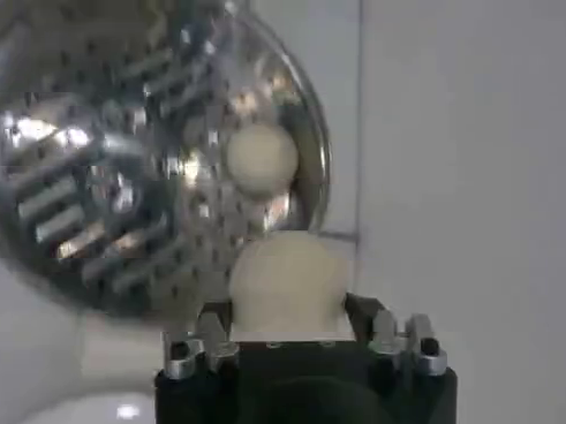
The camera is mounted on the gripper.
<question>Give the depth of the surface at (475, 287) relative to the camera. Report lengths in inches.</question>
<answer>The surface at (475, 287) lies at roughly 17.6 in from the camera.</answer>
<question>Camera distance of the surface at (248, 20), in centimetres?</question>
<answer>In camera coordinates, the surface at (248, 20) has a depth of 35.9 cm.</answer>
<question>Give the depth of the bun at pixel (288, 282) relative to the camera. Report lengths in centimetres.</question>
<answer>From the lens, the bun at pixel (288, 282) is about 18.8 cm away.</answer>
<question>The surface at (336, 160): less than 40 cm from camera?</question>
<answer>No.</answer>
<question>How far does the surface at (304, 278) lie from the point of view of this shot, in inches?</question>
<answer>The surface at (304, 278) lies at roughly 7.5 in from the camera.</answer>
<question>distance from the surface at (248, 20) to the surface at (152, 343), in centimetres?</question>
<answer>Taking depth into account, the surface at (248, 20) and the surface at (152, 343) are 37.2 cm apart.</answer>
